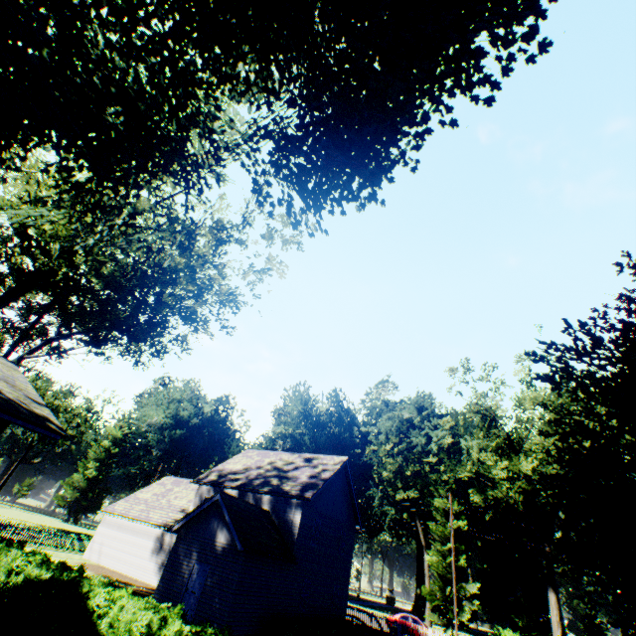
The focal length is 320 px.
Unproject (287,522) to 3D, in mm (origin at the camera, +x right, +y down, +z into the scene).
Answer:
(-2061, 13887, 21625)

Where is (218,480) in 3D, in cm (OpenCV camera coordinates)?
(-824, 1340, 2623)

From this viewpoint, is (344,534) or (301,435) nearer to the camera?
(344,534)

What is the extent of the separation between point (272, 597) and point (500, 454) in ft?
67.5

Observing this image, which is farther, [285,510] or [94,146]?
[285,510]

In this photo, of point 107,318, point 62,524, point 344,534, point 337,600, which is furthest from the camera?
point 62,524

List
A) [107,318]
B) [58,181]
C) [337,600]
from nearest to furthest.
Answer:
[58,181] < [107,318] < [337,600]

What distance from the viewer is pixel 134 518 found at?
88.9 feet

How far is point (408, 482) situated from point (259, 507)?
129 feet

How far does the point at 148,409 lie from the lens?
2906 inches

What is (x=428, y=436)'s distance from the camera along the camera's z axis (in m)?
63.9

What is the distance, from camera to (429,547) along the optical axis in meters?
58.2

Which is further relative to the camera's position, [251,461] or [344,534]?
[251,461]

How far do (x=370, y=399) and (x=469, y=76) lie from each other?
68.5m

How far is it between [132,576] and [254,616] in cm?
1353

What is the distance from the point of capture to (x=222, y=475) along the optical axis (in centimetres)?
2716

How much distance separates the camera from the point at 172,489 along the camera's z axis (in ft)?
105

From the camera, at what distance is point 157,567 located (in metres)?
23.6

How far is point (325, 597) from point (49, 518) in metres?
75.7

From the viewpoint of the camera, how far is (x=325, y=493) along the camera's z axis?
81.4 ft

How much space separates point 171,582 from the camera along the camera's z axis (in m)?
17.3

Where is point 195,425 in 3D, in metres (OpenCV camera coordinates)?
(-29.36, 25.79, 76.06)

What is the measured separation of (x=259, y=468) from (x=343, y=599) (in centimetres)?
1186
